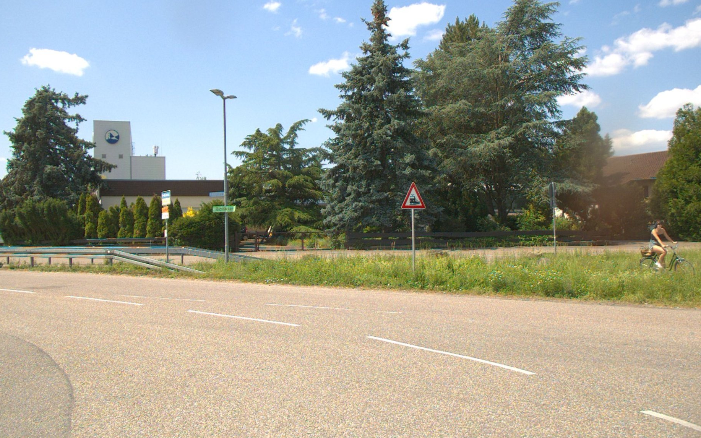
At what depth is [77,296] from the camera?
14.9 metres

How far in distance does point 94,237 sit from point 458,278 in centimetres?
2616

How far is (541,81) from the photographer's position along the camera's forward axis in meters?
44.7

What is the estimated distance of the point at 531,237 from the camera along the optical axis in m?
36.9

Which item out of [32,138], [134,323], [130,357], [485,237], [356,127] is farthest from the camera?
[32,138]

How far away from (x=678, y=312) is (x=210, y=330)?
8.90m

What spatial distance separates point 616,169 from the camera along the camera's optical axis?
53481 mm

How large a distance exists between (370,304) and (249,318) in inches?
127

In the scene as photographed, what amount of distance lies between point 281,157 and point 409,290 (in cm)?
4333

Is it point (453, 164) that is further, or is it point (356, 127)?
point (453, 164)

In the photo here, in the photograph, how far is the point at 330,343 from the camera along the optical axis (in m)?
8.30

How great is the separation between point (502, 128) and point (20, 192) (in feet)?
99.5

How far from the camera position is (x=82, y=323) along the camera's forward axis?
400 inches

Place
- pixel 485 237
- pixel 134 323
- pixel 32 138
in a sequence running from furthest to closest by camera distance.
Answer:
pixel 32 138
pixel 485 237
pixel 134 323

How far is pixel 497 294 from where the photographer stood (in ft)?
49.9

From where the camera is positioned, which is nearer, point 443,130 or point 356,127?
point 356,127

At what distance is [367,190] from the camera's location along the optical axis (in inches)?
1420

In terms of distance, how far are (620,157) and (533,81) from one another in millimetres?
18766

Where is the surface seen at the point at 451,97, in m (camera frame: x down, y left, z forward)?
(-8.46, -7.36, 45.00)

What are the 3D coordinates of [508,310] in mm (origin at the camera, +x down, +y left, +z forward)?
(1718, -3089, 12110)

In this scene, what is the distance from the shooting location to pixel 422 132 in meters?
43.1

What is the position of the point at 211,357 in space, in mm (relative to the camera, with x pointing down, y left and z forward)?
(1537, 1623, 7215)

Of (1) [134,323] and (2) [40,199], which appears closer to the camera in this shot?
(1) [134,323]
